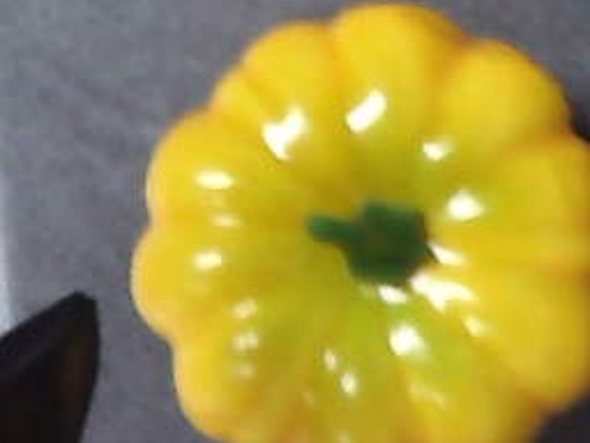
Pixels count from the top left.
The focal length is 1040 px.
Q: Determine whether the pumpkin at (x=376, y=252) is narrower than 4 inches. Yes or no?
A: Yes.
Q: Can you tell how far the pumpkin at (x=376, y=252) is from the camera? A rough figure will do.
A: 16 centimeters.
